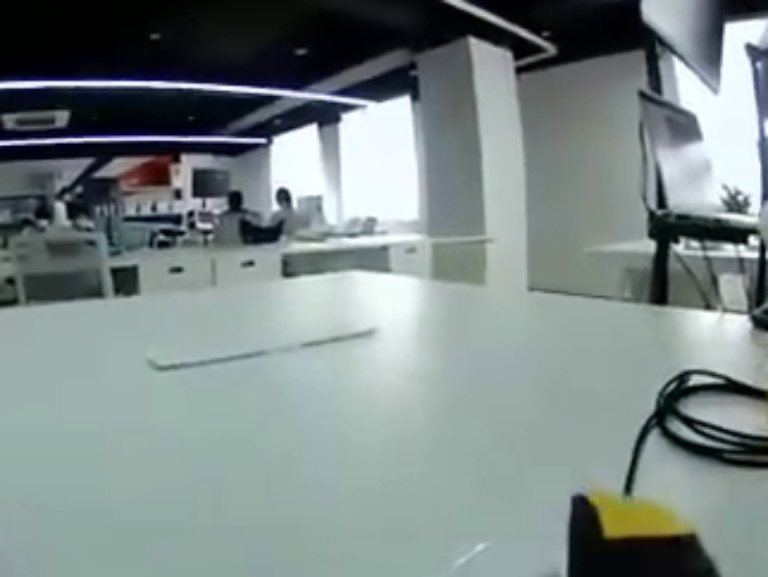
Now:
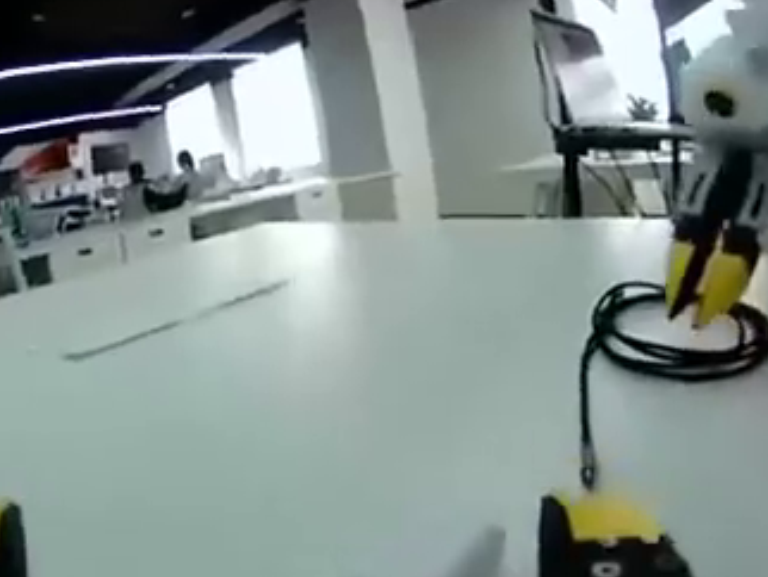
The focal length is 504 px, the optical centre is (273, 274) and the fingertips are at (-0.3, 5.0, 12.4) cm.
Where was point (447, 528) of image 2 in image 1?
[503, 566]
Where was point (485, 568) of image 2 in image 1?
out of view
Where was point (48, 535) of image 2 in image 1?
[103, 530]
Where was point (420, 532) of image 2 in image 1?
[482, 566]
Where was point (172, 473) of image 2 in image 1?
[246, 489]
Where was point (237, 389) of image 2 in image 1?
[318, 423]
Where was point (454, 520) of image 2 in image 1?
[510, 560]
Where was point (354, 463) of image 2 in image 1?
[423, 505]
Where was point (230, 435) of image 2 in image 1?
[307, 463]
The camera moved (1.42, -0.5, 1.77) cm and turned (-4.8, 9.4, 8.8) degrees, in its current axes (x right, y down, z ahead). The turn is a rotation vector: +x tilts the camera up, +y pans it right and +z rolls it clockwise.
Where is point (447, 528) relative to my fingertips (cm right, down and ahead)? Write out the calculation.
In image 1: (503, 566)
Lens distortion: too large to triangulate
Depth ~ 13.6 cm
Right of the camera ~ 5.4 cm
Down from the camera ~ 7.9 cm
Offset = (right, down, depth) - fingertips = (5.4, 7.9, 13.6) - (-0.3, 5.0, 12.4) = (5.7, 2.9, 1.2) cm
If I closed now, would that point be between the fingertips? no
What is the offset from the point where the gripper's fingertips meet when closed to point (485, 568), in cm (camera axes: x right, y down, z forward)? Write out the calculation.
In image 1: out of view, so can't triangulate
Depth ~ 12.9 cm
Right of the camera ~ 6.7 cm
Down from the camera ~ 9.3 cm
Offset = (right, down, depth) - fingertips = (6.7, 9.3, 12.9) - (-0.3, 5.0, 12.4) = (7.0, 4.3, 0.5) cm
If I closed now, would that point be between the fingertips? no
